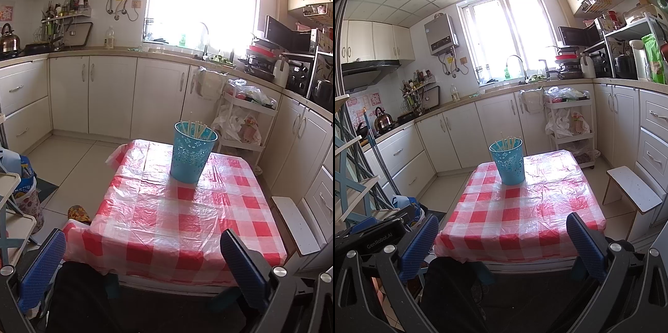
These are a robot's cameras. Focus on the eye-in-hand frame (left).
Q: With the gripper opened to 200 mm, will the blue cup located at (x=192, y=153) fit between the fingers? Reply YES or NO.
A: YES
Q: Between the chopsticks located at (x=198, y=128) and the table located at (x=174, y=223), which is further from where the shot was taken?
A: The chopsticks sits farther back.
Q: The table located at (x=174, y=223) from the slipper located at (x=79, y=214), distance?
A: Just about 565 mm.
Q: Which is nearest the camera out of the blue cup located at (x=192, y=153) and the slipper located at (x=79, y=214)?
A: That's the blue cup.
